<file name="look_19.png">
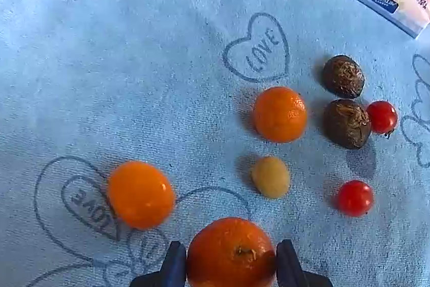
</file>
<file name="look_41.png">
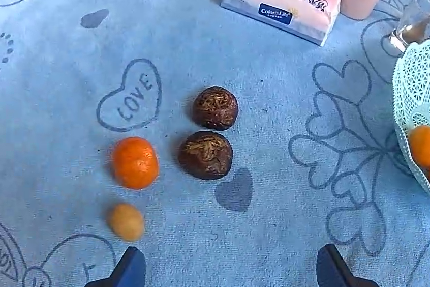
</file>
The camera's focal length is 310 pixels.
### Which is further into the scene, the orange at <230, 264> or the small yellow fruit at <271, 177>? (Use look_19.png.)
the small yellow fruit

